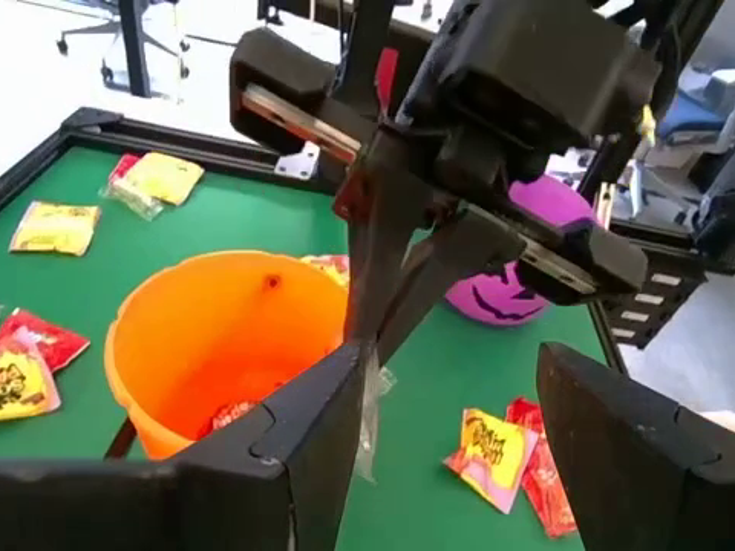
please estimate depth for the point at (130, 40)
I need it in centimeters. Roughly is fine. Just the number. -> 209
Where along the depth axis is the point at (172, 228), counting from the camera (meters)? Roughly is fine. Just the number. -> 0.60
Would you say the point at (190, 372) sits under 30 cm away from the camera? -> nope
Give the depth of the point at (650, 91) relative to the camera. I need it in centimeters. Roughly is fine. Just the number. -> 15
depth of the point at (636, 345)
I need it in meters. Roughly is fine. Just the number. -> 0.85
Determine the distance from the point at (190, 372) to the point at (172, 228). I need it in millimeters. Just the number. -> 245
